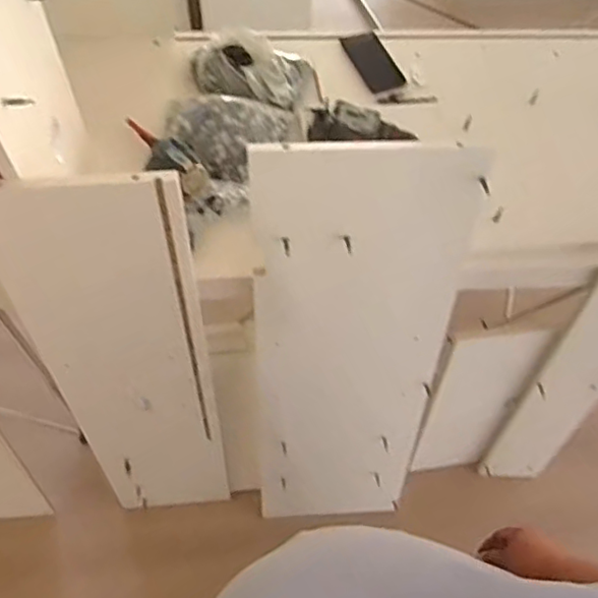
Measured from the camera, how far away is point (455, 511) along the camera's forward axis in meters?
1.677

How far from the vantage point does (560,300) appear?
54.18 inches

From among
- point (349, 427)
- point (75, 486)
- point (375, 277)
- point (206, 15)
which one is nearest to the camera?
point (375, 277)

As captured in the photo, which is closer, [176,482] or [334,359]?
[334,359]

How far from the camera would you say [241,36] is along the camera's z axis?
1.149m

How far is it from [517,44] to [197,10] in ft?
4.153

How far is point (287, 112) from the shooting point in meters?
1.118

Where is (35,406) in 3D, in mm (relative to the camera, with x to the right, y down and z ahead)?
(-611, 248, 1471)

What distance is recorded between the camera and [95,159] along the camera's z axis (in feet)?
3.450

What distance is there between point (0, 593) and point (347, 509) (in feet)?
2.921

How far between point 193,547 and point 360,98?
1.161 metres

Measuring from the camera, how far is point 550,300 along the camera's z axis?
1.405 metres

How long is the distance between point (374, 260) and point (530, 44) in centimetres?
67.4

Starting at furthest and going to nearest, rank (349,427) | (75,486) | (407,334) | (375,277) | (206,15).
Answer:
(206,15) → (75,486) → (349,427) → (407,334) → (375,277)

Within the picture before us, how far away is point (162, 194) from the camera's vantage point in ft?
2.551

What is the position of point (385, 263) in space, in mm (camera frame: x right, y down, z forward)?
(133, -54, 971)

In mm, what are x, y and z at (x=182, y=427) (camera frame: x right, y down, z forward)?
(-224, 248, 1225)

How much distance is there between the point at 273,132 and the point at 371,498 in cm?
93.1

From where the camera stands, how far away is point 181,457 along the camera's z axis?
135.7cm

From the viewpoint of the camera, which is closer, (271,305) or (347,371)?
(271,305)

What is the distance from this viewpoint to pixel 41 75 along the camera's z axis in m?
0.853

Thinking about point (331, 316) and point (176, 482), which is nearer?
point (331, 316)

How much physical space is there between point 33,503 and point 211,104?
105.4 cm
